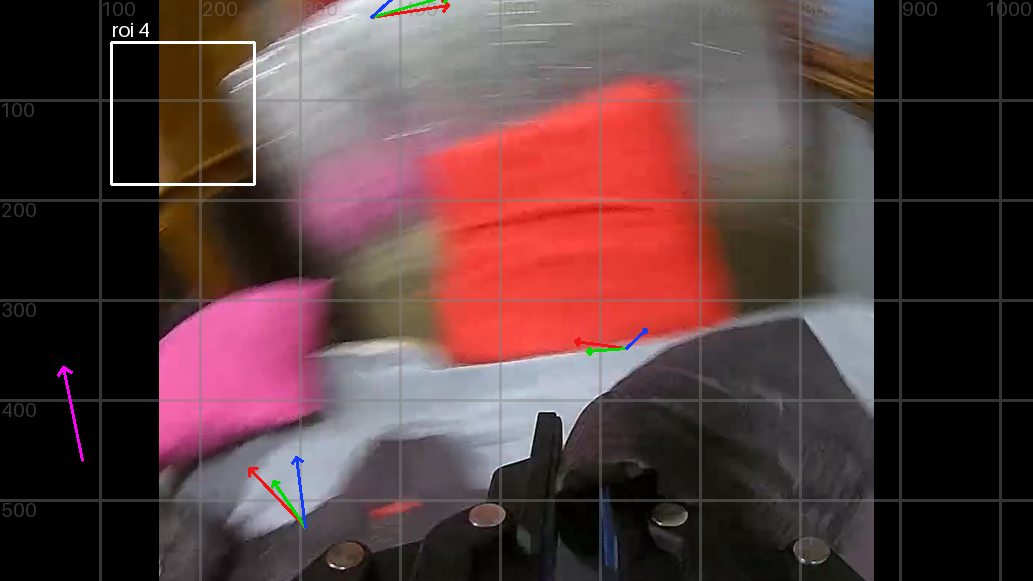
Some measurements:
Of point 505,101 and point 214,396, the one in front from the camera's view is point 214,396.
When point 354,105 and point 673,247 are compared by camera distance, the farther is point 354,105.
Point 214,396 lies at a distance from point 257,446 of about 87 mm.
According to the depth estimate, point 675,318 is 536 mm from the camera.
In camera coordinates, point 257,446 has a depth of 500 mm.
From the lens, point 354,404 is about 522 mm away.
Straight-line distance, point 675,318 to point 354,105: 633 mm.
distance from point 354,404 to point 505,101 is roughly 501 mm
